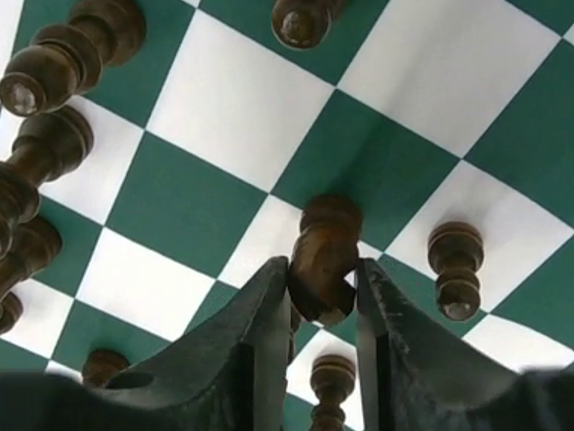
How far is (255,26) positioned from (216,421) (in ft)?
0.310

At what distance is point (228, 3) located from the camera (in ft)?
0.438

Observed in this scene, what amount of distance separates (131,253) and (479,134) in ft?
0.356

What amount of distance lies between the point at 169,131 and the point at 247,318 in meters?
0.070

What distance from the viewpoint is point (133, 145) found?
16.1 cm

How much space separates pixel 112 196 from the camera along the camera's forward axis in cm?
17.3

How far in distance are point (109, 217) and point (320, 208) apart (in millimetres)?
65

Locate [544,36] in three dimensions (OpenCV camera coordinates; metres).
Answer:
(0.057, -0.040, 0.126)

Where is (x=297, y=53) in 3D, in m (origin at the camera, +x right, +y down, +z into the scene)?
(0.003, -0.038, 0.138)

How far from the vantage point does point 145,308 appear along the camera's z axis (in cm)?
19.9

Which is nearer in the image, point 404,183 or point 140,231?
point 404,183

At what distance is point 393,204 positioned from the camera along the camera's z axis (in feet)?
0.520

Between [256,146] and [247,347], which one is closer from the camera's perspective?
[247,347]

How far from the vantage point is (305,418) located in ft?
0.723

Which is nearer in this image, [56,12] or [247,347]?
[247,347]

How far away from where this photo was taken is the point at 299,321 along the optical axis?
0.183 metres

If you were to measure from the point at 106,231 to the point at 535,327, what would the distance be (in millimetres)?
133

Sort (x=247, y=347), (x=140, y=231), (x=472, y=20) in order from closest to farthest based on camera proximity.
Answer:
(x=247, y=347), (x=472, y=20), (x=140, y=231)

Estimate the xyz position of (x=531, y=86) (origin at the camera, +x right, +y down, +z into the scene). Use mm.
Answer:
(57, -30, 133)

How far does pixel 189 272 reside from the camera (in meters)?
0.185

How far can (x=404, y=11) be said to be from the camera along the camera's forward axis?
128mm

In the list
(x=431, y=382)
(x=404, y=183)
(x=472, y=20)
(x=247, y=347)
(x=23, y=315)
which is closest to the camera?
(x=431, y=382)

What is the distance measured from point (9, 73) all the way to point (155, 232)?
76 mm
